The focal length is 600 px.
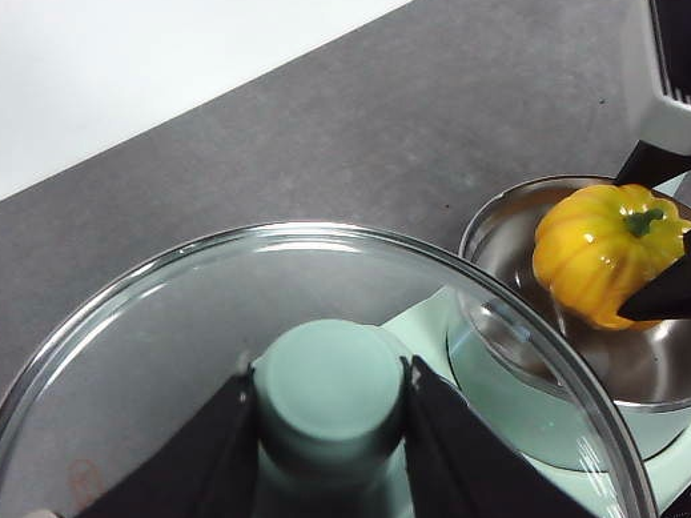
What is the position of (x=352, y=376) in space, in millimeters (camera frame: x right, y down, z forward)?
(1, 21, 110)

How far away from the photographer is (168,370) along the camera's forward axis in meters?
0.16

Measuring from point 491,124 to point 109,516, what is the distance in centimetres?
60.8

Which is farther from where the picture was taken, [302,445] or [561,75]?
[561,75]

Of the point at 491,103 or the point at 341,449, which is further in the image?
the point at 491,103

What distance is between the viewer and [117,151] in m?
0.63

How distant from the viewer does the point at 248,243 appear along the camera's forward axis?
181 millimetres

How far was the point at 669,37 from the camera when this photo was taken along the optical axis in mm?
224

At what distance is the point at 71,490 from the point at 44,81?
0.51 metres

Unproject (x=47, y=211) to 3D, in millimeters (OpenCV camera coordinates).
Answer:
(-291, -47, 585)

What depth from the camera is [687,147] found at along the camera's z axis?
0.759ft

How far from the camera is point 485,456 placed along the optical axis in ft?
0.28

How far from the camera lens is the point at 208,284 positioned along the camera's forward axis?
176 mm

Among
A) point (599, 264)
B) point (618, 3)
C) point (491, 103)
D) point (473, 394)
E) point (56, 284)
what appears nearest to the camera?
point (473, 394)

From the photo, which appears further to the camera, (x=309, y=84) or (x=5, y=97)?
(x=309, y=84)

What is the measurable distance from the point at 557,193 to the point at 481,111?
29.5 centimetres

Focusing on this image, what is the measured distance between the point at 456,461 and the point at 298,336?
4.1 centimetres

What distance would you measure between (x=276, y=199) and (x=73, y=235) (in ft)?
0.63

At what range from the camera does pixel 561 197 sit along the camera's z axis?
37.0 cm

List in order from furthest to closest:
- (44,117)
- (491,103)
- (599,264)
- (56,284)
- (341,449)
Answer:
(491,103), (44,117), (56,284), (599,264), (341,449)

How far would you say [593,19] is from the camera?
72.9 cm

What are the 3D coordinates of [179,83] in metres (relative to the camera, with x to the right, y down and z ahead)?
(-0.179, -0.189, 0.640)

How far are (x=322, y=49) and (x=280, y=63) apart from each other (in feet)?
0.19
